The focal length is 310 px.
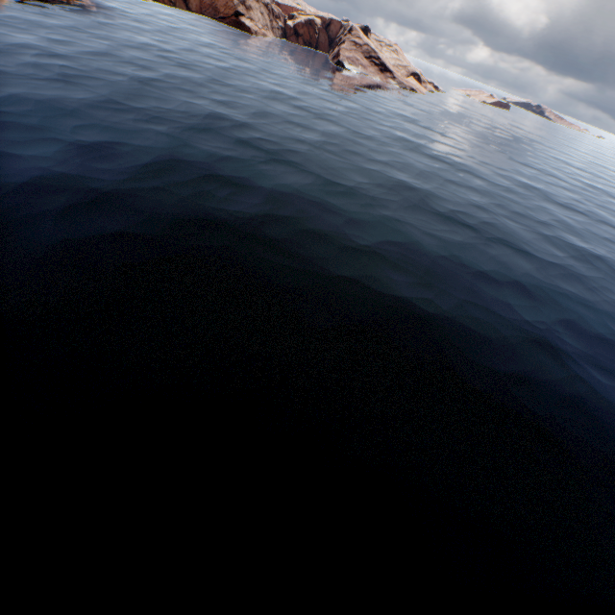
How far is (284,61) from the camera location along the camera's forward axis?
232 feet

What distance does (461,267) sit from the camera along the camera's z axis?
22.0 m

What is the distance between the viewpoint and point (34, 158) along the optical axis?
17.6 metres

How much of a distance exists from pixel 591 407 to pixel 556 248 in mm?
21170

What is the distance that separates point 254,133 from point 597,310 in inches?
1292

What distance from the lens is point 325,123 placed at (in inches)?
1593

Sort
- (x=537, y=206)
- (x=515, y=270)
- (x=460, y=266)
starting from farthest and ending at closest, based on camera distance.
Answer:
(x=537, y=206) → (x=515, y=270) → (x=460, y=266)

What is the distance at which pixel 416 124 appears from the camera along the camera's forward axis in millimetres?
57781

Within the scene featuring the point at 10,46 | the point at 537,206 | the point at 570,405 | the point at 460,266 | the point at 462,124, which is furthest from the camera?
the point at 462,124

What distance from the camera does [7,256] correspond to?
12367mm

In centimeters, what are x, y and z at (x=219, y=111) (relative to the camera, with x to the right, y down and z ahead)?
(-918, -2041, 3209)

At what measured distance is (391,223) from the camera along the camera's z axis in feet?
78.9

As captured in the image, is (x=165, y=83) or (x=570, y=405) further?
(x=165, y=83)

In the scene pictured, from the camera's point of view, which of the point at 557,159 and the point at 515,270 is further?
the point at 557,159

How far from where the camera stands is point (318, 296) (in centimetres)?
1566

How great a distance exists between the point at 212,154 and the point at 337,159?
13068 millimetres

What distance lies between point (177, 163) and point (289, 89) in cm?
3787

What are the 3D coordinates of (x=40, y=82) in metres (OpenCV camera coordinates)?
(-22.09, -18.66, 25.47)

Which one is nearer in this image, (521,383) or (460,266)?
(521,383)

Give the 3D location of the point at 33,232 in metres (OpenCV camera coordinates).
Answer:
(-12.15, -3.34, 13.62)

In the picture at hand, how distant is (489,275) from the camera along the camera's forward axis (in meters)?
22.3

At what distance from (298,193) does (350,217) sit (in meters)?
4.39

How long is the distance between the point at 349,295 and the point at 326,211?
890 cm
